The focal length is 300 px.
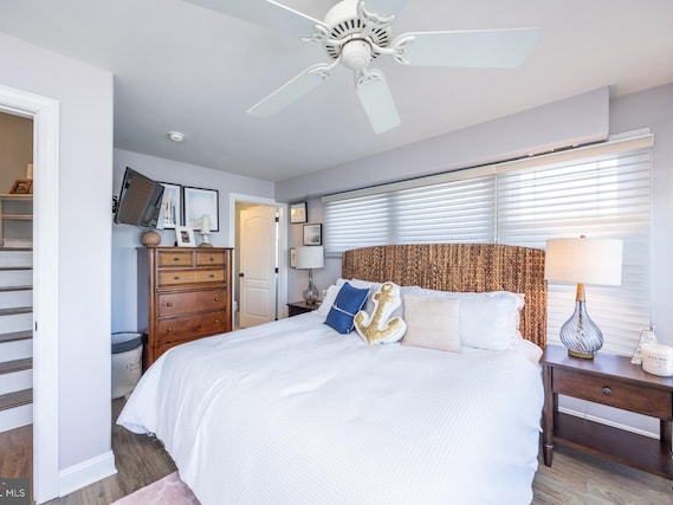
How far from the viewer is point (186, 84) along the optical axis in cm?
197

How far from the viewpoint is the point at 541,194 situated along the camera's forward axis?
2.50 meters

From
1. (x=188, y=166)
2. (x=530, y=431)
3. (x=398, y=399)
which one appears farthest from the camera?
(x=188, y=166)

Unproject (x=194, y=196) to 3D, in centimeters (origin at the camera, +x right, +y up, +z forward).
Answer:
(-180, 70, 378)

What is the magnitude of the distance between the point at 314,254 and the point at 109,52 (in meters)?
2.70

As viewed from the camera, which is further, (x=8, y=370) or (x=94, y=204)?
(x=8, y=370)

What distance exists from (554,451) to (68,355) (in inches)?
123

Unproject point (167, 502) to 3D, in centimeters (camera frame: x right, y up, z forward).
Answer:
(-90, -132, 158)

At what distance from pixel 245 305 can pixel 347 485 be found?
4.71 meters

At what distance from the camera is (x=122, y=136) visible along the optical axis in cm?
284

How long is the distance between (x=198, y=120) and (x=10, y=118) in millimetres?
2871

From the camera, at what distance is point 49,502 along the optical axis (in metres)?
1.57

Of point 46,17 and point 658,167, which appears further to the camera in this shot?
point 658,167

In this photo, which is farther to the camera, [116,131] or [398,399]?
[116,131]

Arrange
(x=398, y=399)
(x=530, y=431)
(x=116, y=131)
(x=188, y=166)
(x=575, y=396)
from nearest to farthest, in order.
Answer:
(x=398, y=399)
(x=530, y=431)
(x=575, y=396)
(x=116, y=131)
(x=188, y=166)

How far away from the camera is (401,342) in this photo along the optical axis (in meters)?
2.22

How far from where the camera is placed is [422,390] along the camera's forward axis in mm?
1389

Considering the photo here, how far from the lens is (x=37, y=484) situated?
1563 mm

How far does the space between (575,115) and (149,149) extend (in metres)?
3.81

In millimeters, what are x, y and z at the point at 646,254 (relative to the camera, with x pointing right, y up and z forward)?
(2086, -17, 2135)

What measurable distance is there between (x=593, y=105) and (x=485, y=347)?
5.84 feet

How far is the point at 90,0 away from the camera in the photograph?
1309 millimetres

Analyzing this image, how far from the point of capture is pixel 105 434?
1.79m
